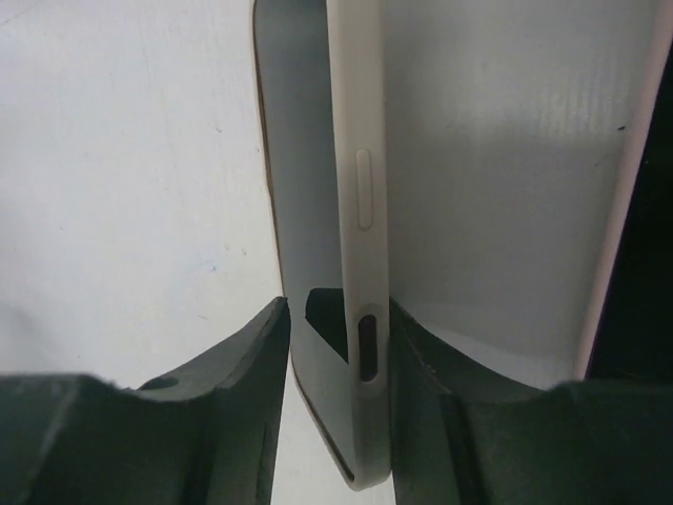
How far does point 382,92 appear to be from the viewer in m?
0.087

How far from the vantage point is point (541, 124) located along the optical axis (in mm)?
106

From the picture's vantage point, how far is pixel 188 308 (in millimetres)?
237

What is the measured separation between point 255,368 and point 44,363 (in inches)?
19.58

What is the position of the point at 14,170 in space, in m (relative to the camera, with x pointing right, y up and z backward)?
(-0.269, 0.072, -0.338)

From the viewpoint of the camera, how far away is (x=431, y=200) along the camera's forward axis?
13.0 centimetres

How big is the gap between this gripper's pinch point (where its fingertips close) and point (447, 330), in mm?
41

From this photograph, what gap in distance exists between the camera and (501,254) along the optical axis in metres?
0.122

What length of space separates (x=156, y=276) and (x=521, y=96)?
0.716 ft

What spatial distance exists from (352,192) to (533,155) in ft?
0.177

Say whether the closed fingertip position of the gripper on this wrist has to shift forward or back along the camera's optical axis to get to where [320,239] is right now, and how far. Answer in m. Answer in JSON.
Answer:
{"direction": "back", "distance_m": 0.021}

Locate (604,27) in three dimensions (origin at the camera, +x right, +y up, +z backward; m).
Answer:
(0.061, 0.053, -0.093)

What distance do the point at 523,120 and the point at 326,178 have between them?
0.179 ft

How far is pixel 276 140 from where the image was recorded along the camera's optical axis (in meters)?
0.152

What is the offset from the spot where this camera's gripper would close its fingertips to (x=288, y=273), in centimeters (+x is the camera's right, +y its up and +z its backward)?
(-1.9, 1.1, -2.2)

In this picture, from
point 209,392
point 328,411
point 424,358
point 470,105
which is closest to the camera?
point 209,392

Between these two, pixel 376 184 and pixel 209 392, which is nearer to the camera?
pixel 209 392

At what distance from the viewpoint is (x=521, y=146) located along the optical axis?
11.0 cm

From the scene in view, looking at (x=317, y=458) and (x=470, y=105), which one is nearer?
(x=470, y=105)

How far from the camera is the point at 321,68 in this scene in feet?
0.345

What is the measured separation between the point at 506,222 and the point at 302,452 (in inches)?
6.34

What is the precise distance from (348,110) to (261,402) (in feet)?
0.224

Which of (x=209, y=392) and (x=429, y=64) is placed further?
(x=429, y=64)

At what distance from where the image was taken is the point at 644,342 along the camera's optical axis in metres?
0.099

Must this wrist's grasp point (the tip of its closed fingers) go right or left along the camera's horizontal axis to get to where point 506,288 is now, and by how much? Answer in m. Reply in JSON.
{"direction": "right", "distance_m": 0.052}

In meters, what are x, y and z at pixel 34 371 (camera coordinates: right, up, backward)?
(-0.376, -0.141, -0.503)

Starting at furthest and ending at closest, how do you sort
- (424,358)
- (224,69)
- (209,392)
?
1. (224,69)
2. (424,358)
3. (209,392)
